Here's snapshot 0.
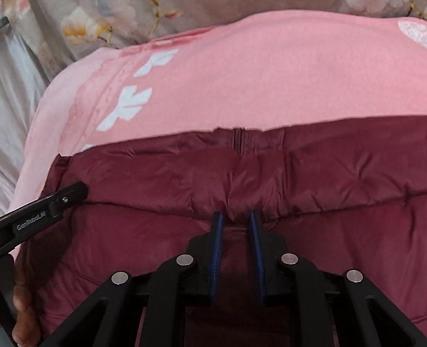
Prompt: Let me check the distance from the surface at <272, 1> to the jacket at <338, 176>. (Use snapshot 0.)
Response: 0.408 m.

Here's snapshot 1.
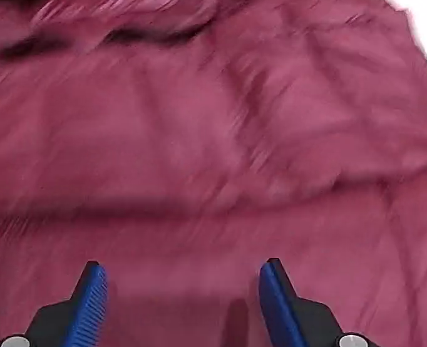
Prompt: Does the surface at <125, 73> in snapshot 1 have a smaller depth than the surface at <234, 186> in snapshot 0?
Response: No.

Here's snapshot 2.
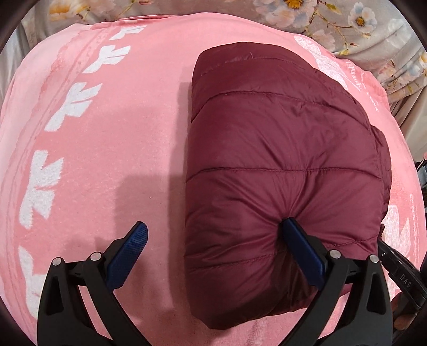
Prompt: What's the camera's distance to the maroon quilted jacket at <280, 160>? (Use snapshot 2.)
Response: 0.105 m.

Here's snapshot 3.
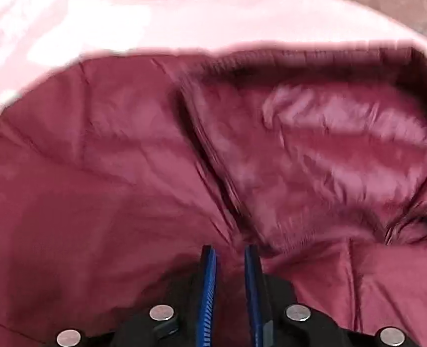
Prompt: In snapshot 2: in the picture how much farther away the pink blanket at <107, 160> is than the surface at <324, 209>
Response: 0.046 m.

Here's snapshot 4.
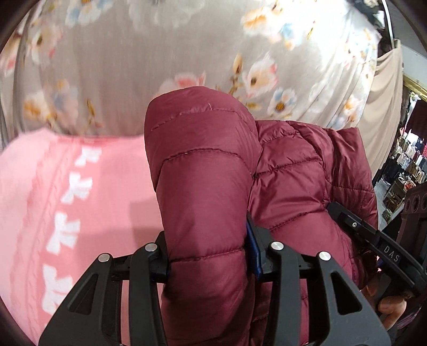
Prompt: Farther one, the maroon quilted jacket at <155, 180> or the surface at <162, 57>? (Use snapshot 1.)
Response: The surface at <162, 57>.

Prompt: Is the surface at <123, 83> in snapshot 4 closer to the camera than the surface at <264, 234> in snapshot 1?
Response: No.

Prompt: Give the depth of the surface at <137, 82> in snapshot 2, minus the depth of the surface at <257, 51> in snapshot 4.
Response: -0.231 m.

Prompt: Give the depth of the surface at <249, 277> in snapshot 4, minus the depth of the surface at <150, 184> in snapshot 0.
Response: -0.083 m.

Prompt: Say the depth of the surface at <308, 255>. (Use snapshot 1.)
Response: 0.160 m.

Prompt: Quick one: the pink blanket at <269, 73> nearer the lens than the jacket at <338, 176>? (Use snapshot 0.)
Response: No.

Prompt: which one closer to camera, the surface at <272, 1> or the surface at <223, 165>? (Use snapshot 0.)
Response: The surface at <223, 165>.

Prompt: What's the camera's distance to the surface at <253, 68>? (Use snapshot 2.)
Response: 0.135 m.

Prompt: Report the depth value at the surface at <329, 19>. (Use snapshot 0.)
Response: 0.272 m.

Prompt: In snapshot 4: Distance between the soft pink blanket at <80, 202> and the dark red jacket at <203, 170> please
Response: 0.426 m.

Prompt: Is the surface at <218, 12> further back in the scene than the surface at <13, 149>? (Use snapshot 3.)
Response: Yes.

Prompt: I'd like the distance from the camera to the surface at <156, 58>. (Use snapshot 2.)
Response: 0.243 m.

